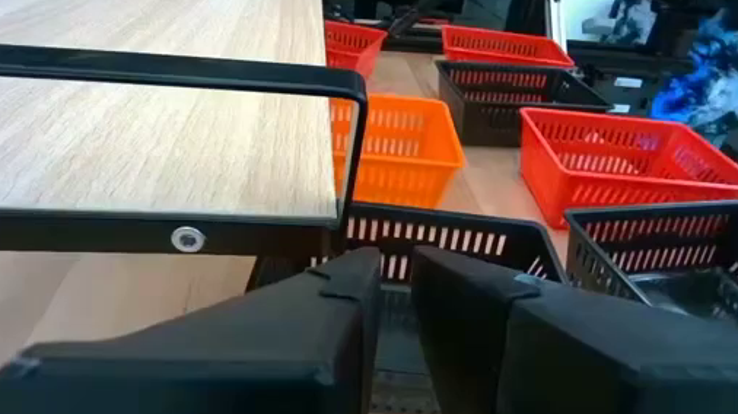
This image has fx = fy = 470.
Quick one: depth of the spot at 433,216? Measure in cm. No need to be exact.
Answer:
29
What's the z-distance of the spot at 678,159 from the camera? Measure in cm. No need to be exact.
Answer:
43
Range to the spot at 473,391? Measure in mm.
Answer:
74
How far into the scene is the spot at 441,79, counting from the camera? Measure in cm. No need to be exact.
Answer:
53
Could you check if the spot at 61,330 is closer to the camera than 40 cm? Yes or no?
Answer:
yes
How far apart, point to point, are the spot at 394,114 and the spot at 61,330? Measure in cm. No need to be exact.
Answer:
30
